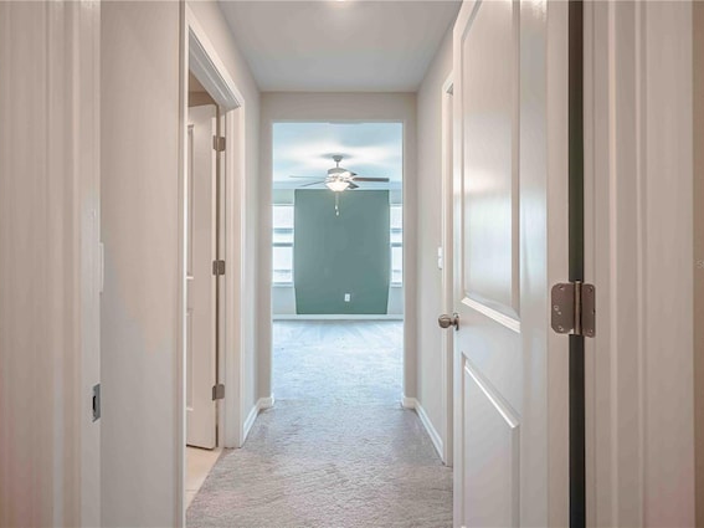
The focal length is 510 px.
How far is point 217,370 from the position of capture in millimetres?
2997

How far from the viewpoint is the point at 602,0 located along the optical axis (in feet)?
2.71

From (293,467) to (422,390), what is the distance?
113 cm

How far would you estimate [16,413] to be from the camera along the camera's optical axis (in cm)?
73

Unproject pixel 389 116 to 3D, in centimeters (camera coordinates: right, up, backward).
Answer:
(27, 108, -375)

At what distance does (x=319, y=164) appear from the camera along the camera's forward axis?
288 inches

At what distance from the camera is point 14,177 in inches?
28.8

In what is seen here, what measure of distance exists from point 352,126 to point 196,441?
3.43 m

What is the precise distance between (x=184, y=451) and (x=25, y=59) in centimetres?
151

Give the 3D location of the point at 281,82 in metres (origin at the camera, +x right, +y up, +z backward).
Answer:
(-0.49, 1.26, -3.55)

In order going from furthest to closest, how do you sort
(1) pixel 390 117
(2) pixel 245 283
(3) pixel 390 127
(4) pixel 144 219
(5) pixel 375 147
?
(5) pixel 375 147 > (3) pixel 390 127 > (1) pixel 390 117 > (2) pixel 245 283 > (4) pixel 144 219

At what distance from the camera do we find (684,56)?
779mm

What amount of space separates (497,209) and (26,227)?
917 mm

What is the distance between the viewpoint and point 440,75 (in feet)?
9.59

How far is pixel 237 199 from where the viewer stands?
9.81ft

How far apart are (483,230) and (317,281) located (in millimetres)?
7936

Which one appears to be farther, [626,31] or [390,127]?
[390,127]

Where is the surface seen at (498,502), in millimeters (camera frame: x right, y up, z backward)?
(342, -557, -1199)

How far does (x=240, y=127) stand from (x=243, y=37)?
1.60 feet

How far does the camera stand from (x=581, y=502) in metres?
0.94

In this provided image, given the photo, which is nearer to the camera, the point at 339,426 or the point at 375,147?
the point at 339,426

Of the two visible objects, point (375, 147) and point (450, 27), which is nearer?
point (450, 27)

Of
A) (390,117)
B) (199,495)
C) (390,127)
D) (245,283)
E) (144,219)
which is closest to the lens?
(144,219)
